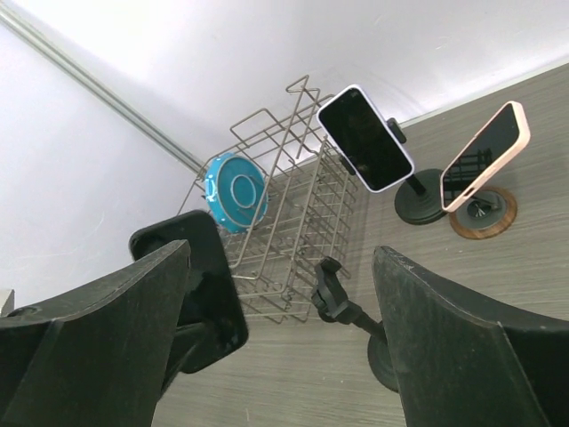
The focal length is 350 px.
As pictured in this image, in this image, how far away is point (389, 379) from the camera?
1.522 ft

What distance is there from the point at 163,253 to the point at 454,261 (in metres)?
0.490

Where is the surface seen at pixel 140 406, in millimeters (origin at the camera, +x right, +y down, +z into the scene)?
(-43, 57, 103)

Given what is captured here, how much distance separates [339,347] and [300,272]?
19.2 cm

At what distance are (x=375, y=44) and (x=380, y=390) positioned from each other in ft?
1.968

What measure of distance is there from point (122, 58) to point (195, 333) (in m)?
0.770

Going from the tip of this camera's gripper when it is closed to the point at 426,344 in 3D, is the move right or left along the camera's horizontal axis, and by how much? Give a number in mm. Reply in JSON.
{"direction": "right", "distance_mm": 41}

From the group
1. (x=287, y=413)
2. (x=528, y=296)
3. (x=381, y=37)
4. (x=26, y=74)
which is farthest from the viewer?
(x=26, y=74)

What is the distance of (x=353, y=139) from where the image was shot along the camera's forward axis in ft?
1.596

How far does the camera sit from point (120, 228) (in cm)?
89.6

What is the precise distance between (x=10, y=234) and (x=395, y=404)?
797 mm

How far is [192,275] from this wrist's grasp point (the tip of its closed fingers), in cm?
17.5

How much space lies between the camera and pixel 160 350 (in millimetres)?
119

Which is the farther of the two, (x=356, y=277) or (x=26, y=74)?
(x=26, y=74)

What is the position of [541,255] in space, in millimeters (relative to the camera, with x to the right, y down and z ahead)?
(327, 55, 441)

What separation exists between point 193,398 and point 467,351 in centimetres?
77.5

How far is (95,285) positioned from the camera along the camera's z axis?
96 mm

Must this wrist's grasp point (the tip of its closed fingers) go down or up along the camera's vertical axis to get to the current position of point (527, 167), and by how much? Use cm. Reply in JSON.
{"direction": "up", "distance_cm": 8.6}

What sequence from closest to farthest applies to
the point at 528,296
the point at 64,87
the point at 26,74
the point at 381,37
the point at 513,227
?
the point at 528,296
the point at 513,227
the point at 381,37
the point at 26,74
the point at 64,87

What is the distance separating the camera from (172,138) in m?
1.039

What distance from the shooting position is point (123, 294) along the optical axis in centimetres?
9.2

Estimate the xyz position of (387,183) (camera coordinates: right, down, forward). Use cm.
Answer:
(14.7, -4.3, 50.4)

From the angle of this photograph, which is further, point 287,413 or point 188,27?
point 188,27

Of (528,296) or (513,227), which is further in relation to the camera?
(513,227)

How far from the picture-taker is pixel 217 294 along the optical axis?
1.004ft

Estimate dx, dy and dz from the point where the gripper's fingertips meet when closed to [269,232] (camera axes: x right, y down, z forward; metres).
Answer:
(-0.037, 0.031, 0.719)

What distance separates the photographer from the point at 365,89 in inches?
29.73
